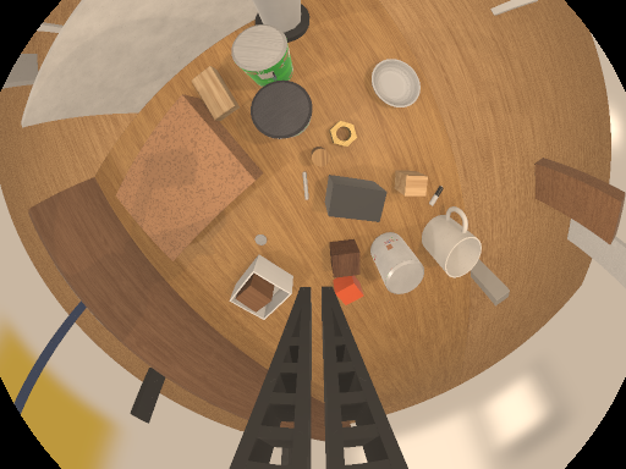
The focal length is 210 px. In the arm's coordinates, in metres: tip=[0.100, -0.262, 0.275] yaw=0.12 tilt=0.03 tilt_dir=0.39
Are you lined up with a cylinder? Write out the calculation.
Cylinder: pixel (319, 156)
Going straight down, the gripper lands at: (309, 171)
Gap right in the picture ≈ 0.016 m
Gap up in the picture ≈ 0.032 m
Picture right, in the arm's axes = (cos(yaw), sin(yaw)) = (cos(0.12), sin(0.12)) = (0.993, 0.120)
Picture up, in the arm's axes = (-sin(yaw), cos(yaw)) = (-0.120, 0.993)
Move = gap right × picture right + gap up × picture up = 0.016 × (0.993, 0.120) + 0.032 × (-0.120, 0.993) = (0.012, 0.034) m
Target = tip + move = (0.100, -0.262) + (0.012, 0.034) = (0.112, -0.228) m
Distance to move = √(0.012² + 0.034²) = 0.036 m
Lined up (within 0.02 m)? 0.036 ≥ 0.02, so no
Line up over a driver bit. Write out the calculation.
Driver bit: pixel (306, 186)
Going straight down, the gripper lands at: (309, 171)
Gap right in the picture ≈ -0.005 m
Gap up in the picture ≈ -0.025 m
Picture right, in the arm's axes = (cos(yaw), sin(yaw)) = (cos(0.12), sin(0.12)) = (0.993, 0.120)
Picture up, in the arm's axes = (-sin(yaw), cos(yaw)) = (-0.120, 0.993)
Move = gap right × picture right + gap up × picture up = -0.005 × (0.993, 0.120) + (-0.025) × (-0.120, 0.993) = (-0.002, -0.025) m
Target = tip + move = (0.100, -0.262) + (-0.002, -0.025) = (0.098, -0.287) m
Distance to move = √((-0.002)² + (-0.025)²) = 0.025 m
Lined up to begin with (within 0.02 m)? 0.025 ≥ 0.02, so no
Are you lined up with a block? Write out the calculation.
Block: pixel (355, 198)
Going straight down, the gripper lands at: (309, 171)
Gap right in the picture ≈ 0.067 m
Gap up in the picture ≈ -0.027 m
Picture right, in the arm's axes = (cos(yaw), sin(yaw)) = (cos(0.12), sin(0.12)) = (0.993, 0.120)
Picture up, in the arm's axes = (-sin(yaw), cos(yaw)) = (-0.120, 0.993)
Move = gap right × picture right + gap up × picture up = 0.067 × (0.993, 0.120) + (-0.027) × (-0.120, 0.993) = (0.070, -0.019) m
Target = tip + move = (0.100, -0.262) + (0.070, -0.019) = (0.170, -0.281) m
Distance to move = √(0.070² + (-0.019)²) = 0.073 m
Lined up (within 0.02 m)? 0.073 ≥ 0.02, so no
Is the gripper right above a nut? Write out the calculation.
Nut: pixel (351, 134)
Going straight down, the gripper lands at: (309, 171)
Gap right in the picture ≈ 0.069 m
Gap up in the picture ≈ 0.065 m
Picture right, in the arm's axes = (cos(yaw), sin(yaw)) = (cos(0.12), sin(0.12)) = (0.993, 0.120)
Picture up, in the arm's axes = (-sin(yaw), cos(yaw)) = (-0.120, 0.993)
Move = gap right × picture right + gap up × picture up = 0.069 × (0.993, 0.120) + 0.065 × (-0.120, 0.993) = (0.061, 0.073) m
Target = tip + move = (0.100, -0.262) + (0.061, 0.073) = (0.161, -0.189) m
Distance to move = √(0.061² + 0.073²) = 0.095 m
Lined up (within 0.02 m)? 0.095 ≥ 0.02, so no
